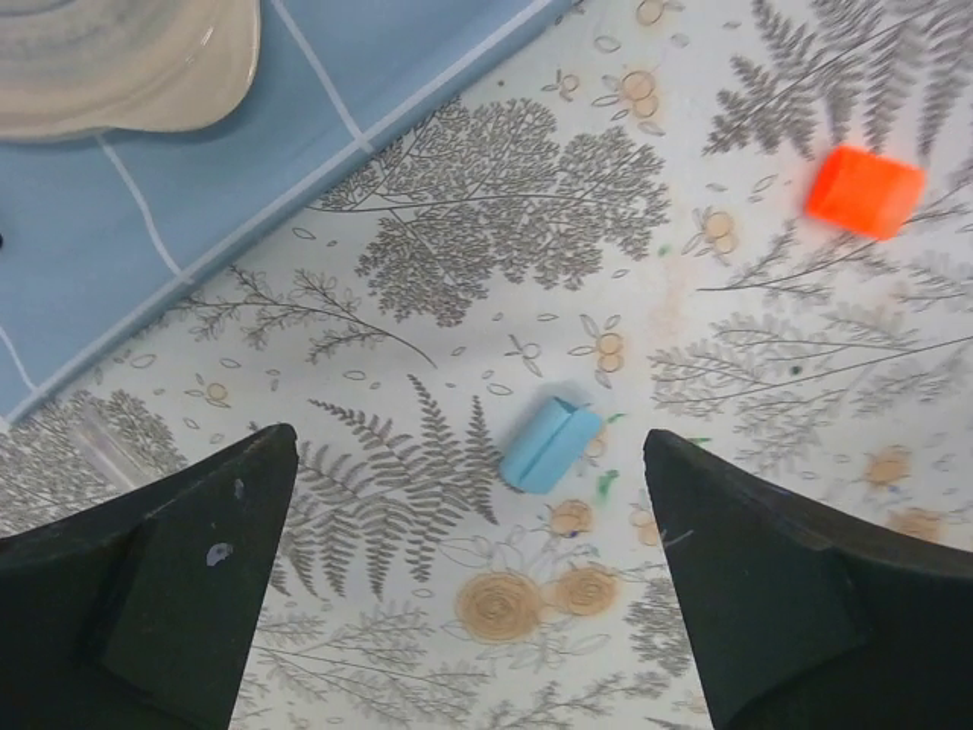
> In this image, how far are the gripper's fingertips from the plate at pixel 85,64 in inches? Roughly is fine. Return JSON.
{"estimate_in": 7}
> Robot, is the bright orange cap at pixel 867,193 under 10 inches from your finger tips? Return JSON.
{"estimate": true}
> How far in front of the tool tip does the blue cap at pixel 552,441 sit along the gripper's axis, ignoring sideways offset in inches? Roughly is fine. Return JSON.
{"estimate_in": 2}
